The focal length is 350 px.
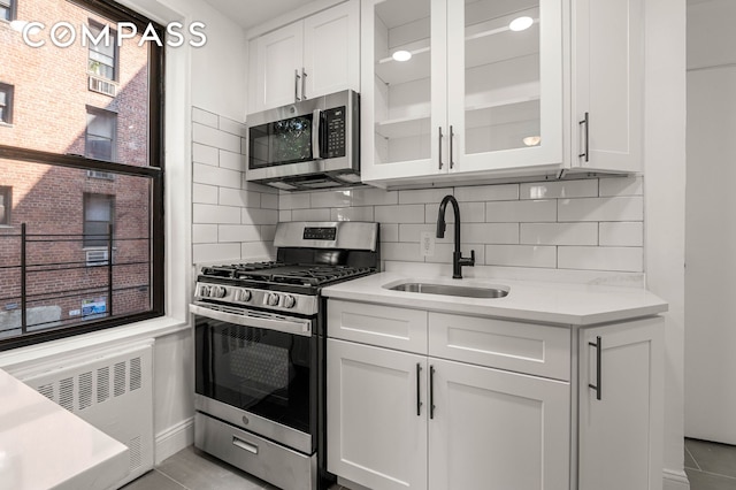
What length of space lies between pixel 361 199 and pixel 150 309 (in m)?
1.35

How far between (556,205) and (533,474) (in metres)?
1.16

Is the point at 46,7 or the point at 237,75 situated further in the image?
the point at 237,75

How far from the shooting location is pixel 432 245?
2.01 meters

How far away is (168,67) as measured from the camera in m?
1.98

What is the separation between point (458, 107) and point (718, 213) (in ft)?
5.13

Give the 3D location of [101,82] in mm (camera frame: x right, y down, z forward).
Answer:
(-1326, -810, 1764)

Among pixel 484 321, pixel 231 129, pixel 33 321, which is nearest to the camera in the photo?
pixel 484 321

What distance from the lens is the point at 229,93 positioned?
221cm

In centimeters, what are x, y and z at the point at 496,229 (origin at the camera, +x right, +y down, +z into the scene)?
(67, -8, 186)

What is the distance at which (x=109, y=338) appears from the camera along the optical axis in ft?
5.41

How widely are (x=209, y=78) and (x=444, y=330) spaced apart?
1.93 m

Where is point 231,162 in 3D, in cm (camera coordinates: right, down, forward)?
(-86, -52, 222)

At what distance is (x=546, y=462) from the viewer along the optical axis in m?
1.18

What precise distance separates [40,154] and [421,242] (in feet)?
5.99

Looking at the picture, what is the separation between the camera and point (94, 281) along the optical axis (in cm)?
174

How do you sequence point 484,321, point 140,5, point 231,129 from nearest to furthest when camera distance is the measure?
point 484,321 < point 140,5 < point 231,129

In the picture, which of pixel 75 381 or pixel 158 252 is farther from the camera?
pixel 158 252

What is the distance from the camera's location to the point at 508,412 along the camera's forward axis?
1.23m

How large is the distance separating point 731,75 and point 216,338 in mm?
3028

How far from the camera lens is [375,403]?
1465 mm

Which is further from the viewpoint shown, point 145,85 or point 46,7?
point 145,85

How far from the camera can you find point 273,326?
1.60 metres
